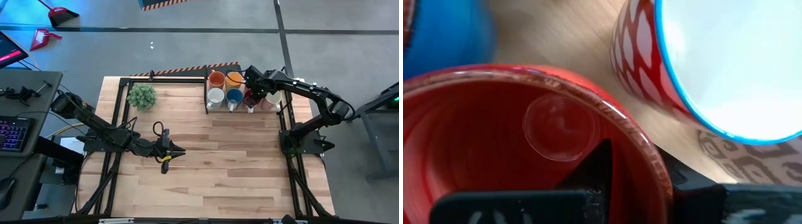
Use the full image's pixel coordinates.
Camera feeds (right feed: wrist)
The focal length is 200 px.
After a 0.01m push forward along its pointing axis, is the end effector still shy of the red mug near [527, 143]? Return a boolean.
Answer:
True
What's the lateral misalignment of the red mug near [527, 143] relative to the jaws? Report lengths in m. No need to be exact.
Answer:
0.07m left.
